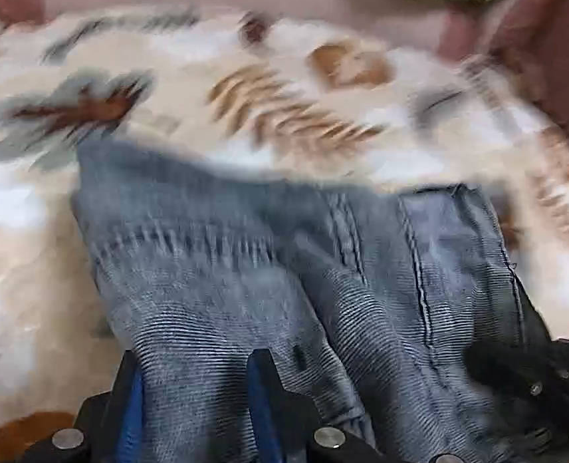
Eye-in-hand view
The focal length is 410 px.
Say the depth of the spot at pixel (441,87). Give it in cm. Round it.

It's 54cm away.

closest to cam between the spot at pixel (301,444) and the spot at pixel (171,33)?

The nearer one is the spot at pixel (301,444).

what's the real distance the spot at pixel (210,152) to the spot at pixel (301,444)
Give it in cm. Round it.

Best guess: 25cm.

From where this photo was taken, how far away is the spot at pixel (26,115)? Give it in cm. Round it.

About 27cm.

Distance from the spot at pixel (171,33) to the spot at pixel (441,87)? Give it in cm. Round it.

The distance is about 38cm.

